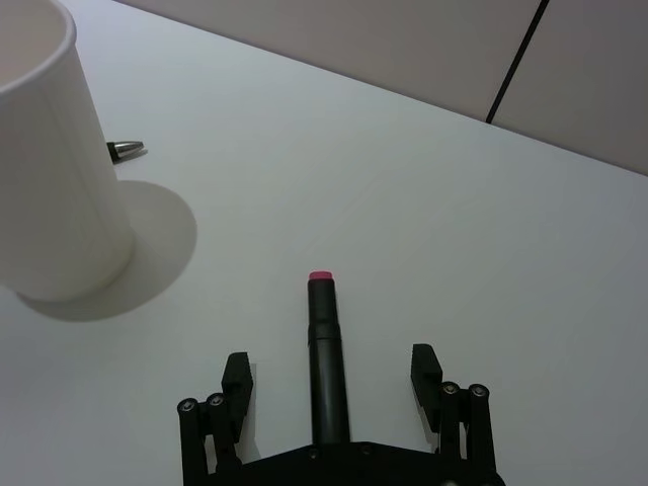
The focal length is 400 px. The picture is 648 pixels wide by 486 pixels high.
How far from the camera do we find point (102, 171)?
16.1 cm

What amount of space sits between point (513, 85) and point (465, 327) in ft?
0.604

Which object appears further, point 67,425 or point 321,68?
point 321,68

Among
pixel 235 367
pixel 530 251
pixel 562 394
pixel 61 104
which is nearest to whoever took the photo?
pixel 61 104

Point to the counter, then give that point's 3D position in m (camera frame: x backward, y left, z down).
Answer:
(527, 233), at (-0.247, -0.128, -0.006)

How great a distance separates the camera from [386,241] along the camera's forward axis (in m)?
0.233

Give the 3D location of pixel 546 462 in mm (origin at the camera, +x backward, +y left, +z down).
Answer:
(-169, -96, 94)

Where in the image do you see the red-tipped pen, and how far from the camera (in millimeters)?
[322,335], 179 millimeters

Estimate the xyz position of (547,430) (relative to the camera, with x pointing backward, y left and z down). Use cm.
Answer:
(-17.6, -10.1, 8.4)

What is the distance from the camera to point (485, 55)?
0.898ft

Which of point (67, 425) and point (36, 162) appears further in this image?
point (67, 425)

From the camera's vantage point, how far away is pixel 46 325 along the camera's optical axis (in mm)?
188

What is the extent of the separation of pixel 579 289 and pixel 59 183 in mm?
259

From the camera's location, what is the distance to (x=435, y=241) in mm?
236

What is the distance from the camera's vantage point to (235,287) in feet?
0.682

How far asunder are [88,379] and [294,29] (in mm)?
293

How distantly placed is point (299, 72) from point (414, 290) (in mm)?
209

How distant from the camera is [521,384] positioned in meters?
0.188

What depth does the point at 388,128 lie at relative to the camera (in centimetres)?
29.3
